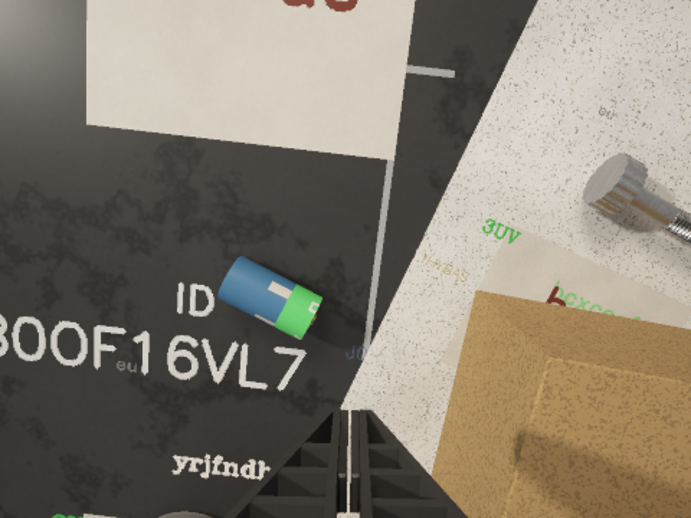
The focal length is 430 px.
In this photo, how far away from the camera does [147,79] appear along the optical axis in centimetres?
23.2

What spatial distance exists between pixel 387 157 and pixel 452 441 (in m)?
0.16

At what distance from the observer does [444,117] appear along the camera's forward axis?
23.0 cm

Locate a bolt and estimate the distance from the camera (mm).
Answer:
(626, 187), 203 mm

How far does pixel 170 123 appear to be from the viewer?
0.23 metres

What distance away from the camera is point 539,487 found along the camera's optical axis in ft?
0.51

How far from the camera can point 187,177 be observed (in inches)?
9.45

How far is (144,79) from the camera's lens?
0.761ft

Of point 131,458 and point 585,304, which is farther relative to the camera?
point 131,458

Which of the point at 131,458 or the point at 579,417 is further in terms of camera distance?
the point at 131,458

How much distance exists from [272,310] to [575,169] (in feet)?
0.58

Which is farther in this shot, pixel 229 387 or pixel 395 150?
pixel 229 387

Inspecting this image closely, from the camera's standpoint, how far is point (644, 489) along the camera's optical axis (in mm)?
155

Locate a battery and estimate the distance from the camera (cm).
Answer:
[269, 297], 22.4 cm

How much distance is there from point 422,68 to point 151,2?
14.4 centimetres

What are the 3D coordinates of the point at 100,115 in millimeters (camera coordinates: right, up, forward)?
(-133, 77, 236)

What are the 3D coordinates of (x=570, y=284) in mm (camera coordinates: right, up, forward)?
(125, -14, 240)

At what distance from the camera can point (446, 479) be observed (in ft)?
0.76

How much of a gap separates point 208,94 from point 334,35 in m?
0.07
